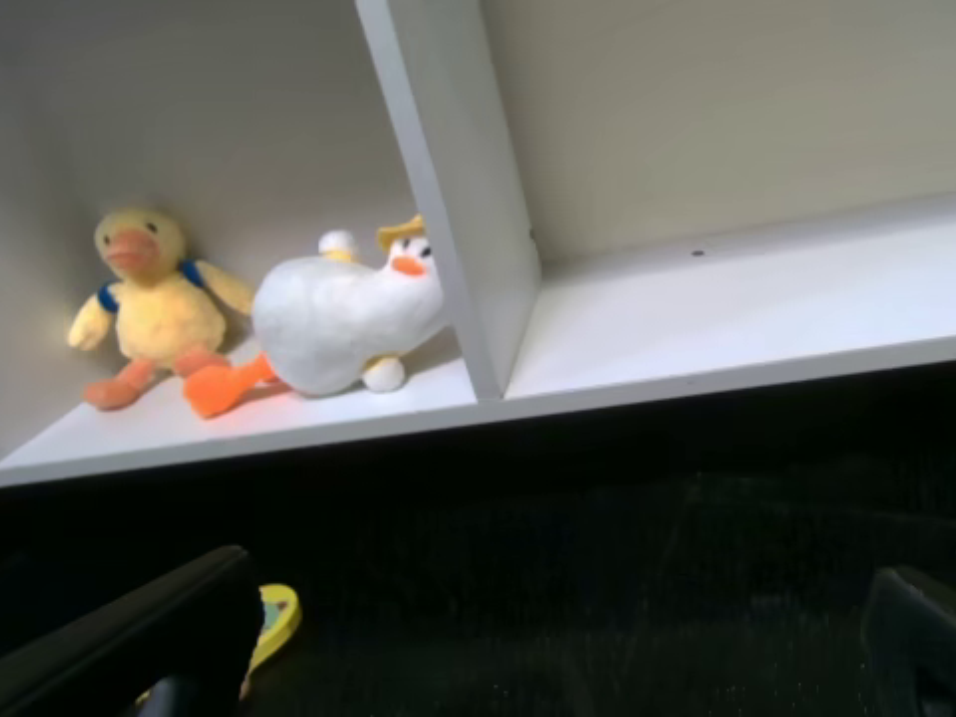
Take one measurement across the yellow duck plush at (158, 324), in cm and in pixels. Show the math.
Real size ≈ 11.4 cm
Opposite edges: (139, 396), (183, 233)
Size in the image = √((183 − 139)² + (396 − 233)²) = 169 px
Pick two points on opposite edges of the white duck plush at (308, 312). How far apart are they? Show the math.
Real size ≈ 7.4 cm
Opposite edges: (299, 259), (322, 395)
Size in the image = √((322 − 299)² + (395 − 259)²) = 138 px
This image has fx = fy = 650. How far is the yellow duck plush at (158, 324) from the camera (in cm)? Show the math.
Depth = focal length × real size ÷ size in the image = 650 × 11.4 ÷ 169 = 43.8 cm
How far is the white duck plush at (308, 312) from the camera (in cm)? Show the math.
Depth = focal length × real size ÷ size in the image = 650 × 7.4 ÷ 138 = 34.9 cm
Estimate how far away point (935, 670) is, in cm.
8.0
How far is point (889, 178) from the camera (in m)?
0.45
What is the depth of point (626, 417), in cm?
43.7
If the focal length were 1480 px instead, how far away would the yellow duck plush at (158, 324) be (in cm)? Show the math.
Depth = focal length × real size ÷ size in the image = 1480 × 11.4 ÷ 169 = 99.8 cm
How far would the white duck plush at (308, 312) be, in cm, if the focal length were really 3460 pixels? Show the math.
Depth = focal length × real size ÷ size in the image = 3460 × 7.4 ÷ 138 = 185.5 cm
